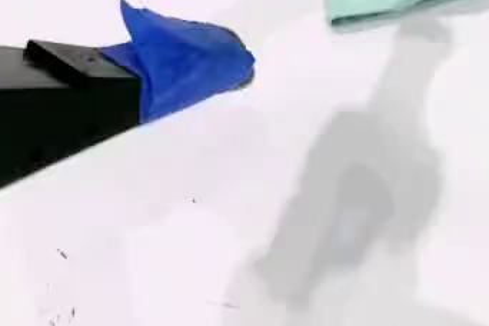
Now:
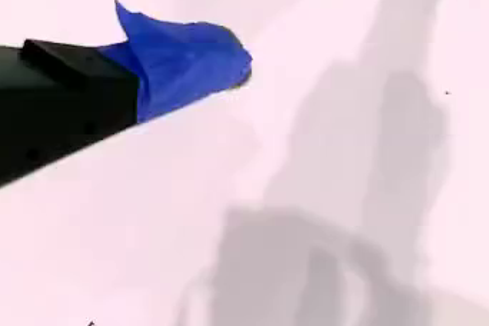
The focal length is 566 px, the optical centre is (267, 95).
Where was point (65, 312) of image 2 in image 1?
[346, 277]
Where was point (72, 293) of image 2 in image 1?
[361, 258]
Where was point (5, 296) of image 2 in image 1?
[255, 233]
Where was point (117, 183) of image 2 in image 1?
[468, 137]
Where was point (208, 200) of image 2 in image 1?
out of view
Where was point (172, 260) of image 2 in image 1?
out of view
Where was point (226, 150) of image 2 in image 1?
out of view
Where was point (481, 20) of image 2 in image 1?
out of view
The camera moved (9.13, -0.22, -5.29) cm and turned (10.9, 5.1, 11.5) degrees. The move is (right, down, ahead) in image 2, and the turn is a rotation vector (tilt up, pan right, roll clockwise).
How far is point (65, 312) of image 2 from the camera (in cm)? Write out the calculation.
Same point in image 1: (346, 277)
Lens distortion: small
With the camera's turn undone = (346, 277) rotated by (-10.9, -5.1, -11.5) degrees = (348, 385)
Parallax in x = 348 − 65 = 283 px
Pixels from centre = 348 − 267 = 81 px
Depth = (focal length × move right − pixels from centre × move ahead) / parallax = (566 × 9.13 − 81 × (-5.29)) / 283 = (5167.58 − (-428.49)) / 283 = 5596.07 / 283 = 19.8 cm
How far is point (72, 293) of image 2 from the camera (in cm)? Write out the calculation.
Same point in image 1: (361, 258)
Lens distortion: small
With the camera's turn undone = (361, 258) rotated by (-10.9, -5.1, -11.5) degrees = (359, 360)
Parallax in x = 359 − 72 = 287 px
Pixels from centre = 359 − 267 = 92 px
Depth = (focal length × move right − pixels from centre × move ahead) / parallax = (566 × 9.13 − 92 × (-5.29)) / 287 = (5167.58 − (-486.68)) / 287 = 5654.26 / 287 = 19.7 cm
